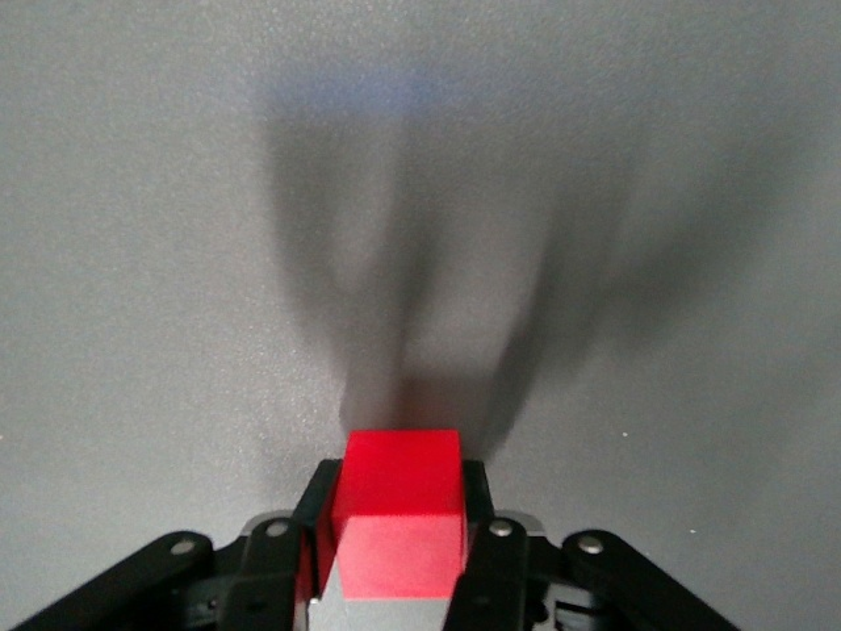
How broad is the red cube (cm)? Digits only.
3.5
